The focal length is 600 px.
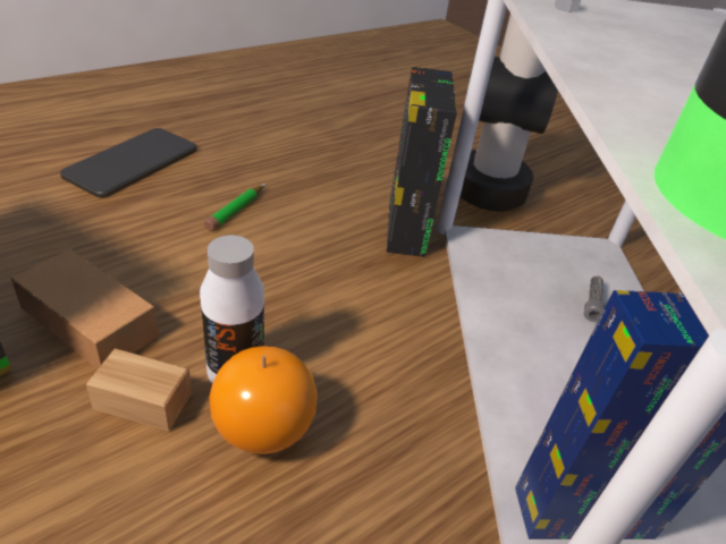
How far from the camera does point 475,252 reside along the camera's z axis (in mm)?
618

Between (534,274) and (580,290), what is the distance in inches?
1.78

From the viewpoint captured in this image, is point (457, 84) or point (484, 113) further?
point (457, 84)

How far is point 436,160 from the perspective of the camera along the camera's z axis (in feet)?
1.777

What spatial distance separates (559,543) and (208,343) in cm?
27.2

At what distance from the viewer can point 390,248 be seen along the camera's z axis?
608 millimetres

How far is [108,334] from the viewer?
1.460 ft

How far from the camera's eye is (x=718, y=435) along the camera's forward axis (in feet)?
1.052

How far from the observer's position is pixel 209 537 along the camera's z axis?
1.224ft

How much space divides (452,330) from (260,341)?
0.590 feet

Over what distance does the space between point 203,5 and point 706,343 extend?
2.974ft

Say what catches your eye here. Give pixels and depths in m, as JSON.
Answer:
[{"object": "bolt", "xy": [594, 299], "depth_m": 0.551}, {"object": "phone", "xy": [128, 162], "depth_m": 0.674}, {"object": "box", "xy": [85, 307], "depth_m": 0.463}]

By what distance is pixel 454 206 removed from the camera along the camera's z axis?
0.626 m

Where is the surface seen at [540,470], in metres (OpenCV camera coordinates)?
(0.110, 0.123, 0.373)

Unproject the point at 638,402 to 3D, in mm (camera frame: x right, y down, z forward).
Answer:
(136, 65, 298)

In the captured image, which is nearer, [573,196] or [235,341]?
[235,341]

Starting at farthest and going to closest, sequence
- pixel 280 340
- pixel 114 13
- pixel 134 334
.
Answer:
pixel 114 13
pixel 280 340
pixel 134 334

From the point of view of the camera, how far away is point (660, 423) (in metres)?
0.211
